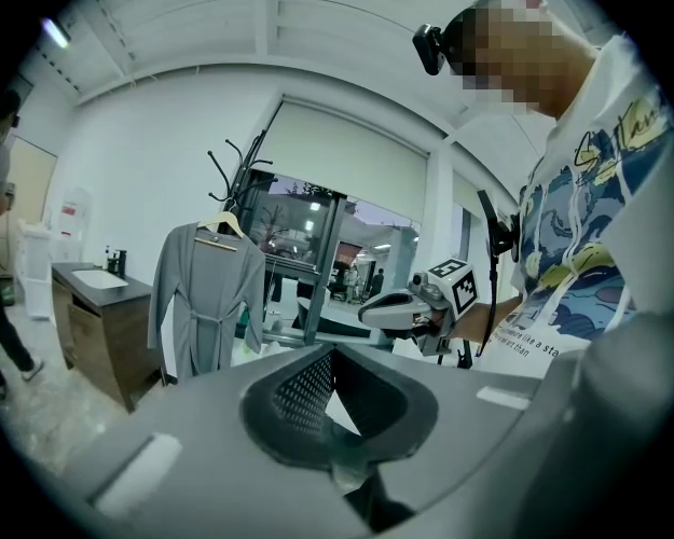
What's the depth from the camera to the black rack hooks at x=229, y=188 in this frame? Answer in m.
0.635 meters.
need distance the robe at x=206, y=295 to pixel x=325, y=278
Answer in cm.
80.1 centimeters.
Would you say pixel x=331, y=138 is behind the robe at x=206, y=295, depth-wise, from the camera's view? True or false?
True.
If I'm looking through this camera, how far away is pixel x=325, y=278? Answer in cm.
123.4 centimeters.
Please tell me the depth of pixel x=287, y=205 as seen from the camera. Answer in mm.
1218 millimeters.
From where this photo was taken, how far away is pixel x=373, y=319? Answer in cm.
22.9 centimeters.
